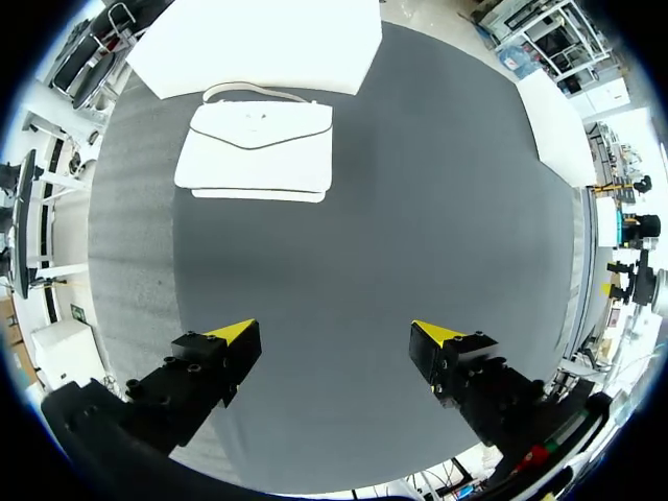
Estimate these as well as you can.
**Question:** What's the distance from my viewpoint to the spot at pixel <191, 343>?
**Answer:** 6.5 cm.

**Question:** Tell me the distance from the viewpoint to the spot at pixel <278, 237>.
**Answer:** 30.6 cm.

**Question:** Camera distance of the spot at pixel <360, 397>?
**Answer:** 33.5 cm.

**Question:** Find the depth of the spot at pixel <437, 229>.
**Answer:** 34.5 cm.

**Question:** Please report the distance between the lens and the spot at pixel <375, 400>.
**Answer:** 34.0 cm.

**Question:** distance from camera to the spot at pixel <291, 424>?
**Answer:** 31.7 cm.

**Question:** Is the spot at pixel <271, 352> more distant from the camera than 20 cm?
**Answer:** Yes.

